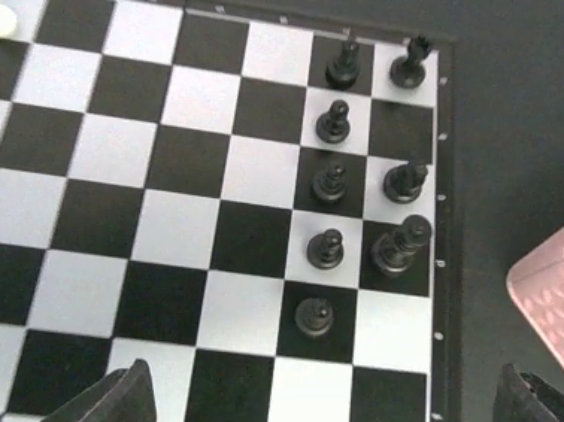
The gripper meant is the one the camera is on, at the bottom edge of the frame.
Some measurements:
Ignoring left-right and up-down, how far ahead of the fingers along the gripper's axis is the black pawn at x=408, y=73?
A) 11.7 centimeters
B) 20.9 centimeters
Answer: B)
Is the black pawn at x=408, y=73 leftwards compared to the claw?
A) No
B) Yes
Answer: A)
